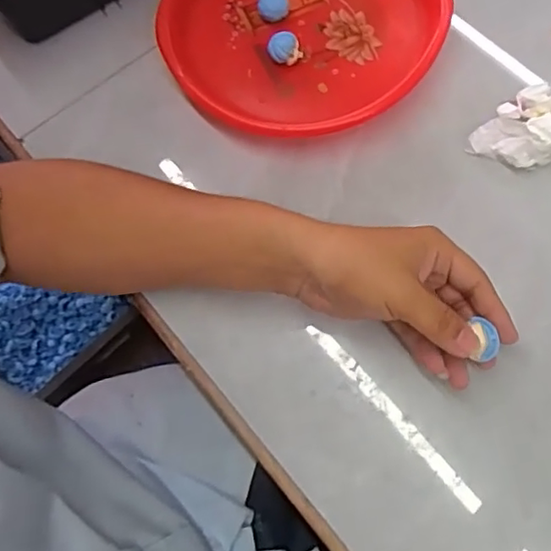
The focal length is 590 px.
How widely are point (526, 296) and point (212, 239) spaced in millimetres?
238

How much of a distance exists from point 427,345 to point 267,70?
0.281m

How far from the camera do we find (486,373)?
42.2cm

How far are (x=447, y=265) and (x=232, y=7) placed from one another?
0.329 meters

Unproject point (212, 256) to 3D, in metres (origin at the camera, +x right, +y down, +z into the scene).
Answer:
(-0.039, -0.015, 0.407)

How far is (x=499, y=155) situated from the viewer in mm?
447

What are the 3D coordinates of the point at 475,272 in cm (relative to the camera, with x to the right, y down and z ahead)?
(13.7, -0.2, 38.8)

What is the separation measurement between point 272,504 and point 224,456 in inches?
2.30

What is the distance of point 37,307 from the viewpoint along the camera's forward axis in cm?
123.8

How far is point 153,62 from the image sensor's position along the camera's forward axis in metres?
0.520

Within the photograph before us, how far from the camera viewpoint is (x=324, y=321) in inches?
17.48

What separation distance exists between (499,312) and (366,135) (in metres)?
0.186

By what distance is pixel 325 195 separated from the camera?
1.596 ft

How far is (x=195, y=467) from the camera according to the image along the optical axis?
569 millimetres

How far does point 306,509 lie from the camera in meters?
0.424

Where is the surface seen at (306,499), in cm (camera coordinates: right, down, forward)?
(2.5, 14.5, 42.4)

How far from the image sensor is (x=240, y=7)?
53.6cm

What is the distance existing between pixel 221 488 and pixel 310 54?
38.7 centimetres
